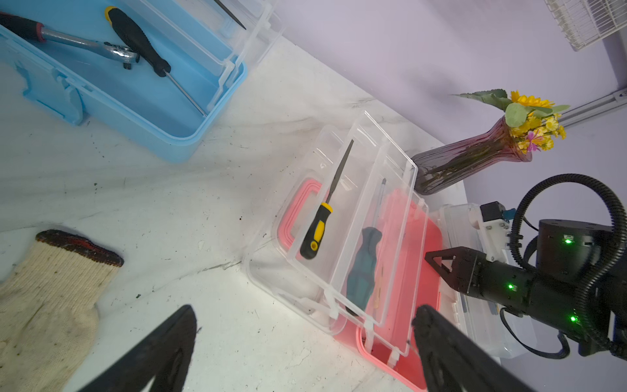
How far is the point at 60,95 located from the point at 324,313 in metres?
0.40

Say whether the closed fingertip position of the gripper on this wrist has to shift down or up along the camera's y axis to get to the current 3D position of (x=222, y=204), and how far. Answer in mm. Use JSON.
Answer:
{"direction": "up", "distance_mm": 36}

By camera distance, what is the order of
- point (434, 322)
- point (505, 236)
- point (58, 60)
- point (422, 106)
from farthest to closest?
point (422, 106) → point (505, 236) → point (58, 60) → point (434, 322)

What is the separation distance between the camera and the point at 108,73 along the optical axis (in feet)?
0.90

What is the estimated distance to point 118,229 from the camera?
23.6 cm

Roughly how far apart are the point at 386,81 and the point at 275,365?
60.7 cm

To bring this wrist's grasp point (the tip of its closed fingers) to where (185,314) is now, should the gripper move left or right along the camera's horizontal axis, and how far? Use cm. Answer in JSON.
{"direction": "left", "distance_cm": 4.8}

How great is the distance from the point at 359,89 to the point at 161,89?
441mm

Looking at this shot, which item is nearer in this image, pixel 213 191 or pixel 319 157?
pixel 213 191

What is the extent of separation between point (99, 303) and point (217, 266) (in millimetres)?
111

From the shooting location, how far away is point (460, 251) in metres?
0.36

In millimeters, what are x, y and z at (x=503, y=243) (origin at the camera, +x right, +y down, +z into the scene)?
(318, 77, 360)

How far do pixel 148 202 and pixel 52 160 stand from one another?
3.59 inches

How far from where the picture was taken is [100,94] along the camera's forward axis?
212mm

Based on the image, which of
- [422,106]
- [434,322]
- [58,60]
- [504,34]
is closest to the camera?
[434,322]

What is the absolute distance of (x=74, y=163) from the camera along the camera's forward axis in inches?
9.13

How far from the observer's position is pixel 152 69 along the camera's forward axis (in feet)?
0.99

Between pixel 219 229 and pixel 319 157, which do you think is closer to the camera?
pixel 219 229

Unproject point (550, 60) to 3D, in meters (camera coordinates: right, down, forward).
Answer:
(0.550, -0.282, 0.500)

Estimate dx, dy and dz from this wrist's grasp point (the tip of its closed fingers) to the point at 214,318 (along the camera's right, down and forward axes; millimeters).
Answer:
(-113, 89, 166)

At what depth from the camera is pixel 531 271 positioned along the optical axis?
29.2 cm

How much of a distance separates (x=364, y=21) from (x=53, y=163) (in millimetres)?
535

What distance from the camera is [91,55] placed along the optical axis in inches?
10.61

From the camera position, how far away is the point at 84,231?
0.22m

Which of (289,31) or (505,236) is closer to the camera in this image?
(505,236)

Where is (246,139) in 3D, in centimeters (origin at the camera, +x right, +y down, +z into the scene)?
(-10.1, -8.0, 35.0)

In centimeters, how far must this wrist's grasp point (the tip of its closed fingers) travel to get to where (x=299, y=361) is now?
26.3
